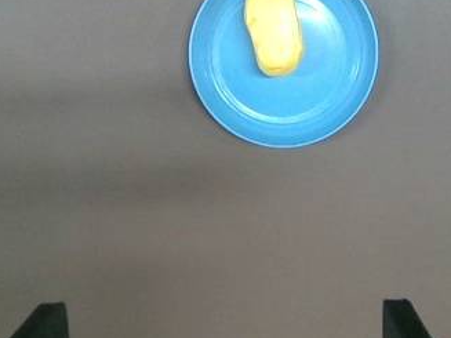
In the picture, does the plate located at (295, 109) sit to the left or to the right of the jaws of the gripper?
Right
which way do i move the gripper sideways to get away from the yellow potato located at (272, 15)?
Left
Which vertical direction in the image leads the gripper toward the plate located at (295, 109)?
Up
